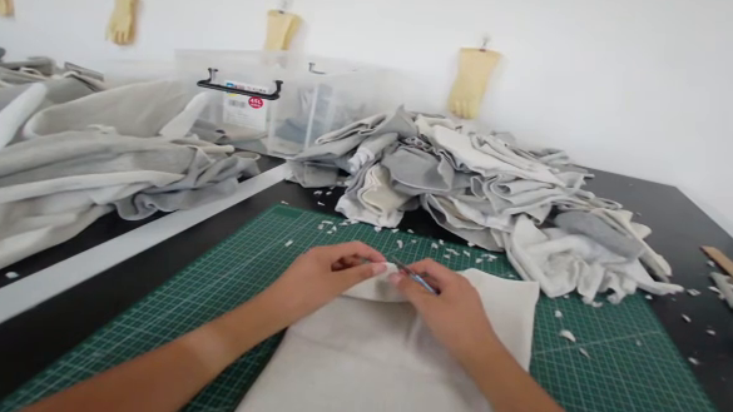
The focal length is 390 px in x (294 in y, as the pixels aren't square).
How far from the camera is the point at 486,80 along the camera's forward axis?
1.179m

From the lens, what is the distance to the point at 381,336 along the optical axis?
1.543 ft

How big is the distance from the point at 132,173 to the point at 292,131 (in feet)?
1.618

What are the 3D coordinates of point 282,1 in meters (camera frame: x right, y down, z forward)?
(-0.317, -0.994, 1.277)

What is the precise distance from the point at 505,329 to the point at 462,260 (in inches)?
6.37

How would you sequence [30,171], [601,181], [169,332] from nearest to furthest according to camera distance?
[169,332] → [30,171] → [601,181]

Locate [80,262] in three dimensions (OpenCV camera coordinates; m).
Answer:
(-0.347, 0.084, 0.547)

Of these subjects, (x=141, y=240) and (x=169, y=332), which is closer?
(x=169, y=332)

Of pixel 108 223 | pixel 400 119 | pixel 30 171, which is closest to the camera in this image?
pixel 30 171

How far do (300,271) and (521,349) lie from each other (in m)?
0.270

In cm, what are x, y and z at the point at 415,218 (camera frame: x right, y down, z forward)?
(9.3, 2.7, 73.1)

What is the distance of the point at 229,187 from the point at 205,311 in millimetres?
321

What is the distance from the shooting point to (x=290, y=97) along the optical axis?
3.648 ft

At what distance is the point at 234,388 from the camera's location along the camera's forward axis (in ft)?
1.334

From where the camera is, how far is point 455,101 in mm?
1241

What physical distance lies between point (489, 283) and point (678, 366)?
240 mm

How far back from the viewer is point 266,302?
0.418 meters

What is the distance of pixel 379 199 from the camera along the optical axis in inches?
27.74

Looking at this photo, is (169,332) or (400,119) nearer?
(169,332)

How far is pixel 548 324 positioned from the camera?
51.8 cm

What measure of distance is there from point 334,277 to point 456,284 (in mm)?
132

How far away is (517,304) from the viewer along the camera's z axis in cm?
53.3

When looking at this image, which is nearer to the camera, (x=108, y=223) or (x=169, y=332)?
(x=169, y=332)
